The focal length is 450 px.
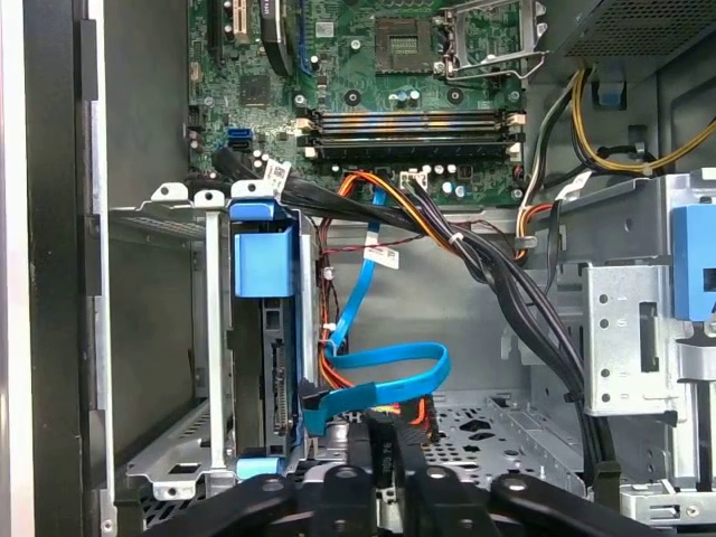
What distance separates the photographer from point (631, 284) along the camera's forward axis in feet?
0.584

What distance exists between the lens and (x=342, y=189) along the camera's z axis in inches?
11.21

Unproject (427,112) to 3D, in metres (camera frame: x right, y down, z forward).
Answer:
(0.052, -0.115, 0.315)

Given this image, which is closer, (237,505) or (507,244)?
(237,505)

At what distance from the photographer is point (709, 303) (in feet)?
0.557

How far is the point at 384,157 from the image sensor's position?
1.020 ft

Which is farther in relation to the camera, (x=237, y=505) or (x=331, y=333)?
(x=331, y=333)

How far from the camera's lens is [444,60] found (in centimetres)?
32.0

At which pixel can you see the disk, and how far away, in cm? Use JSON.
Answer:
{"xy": [276, 369], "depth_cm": 18.8}

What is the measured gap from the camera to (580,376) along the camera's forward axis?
8.21 inches

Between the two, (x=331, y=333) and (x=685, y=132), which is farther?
(x=685, y=132)

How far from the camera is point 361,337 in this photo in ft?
1.118

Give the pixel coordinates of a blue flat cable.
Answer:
(394,391)

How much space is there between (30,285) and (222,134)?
0.192 meters

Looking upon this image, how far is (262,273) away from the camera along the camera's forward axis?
0.597ft

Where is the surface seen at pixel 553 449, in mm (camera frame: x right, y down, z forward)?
(105, 93, 234)

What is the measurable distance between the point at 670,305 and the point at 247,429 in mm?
182

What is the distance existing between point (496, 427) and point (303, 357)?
0.520 feet

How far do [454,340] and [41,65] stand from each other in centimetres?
29.2
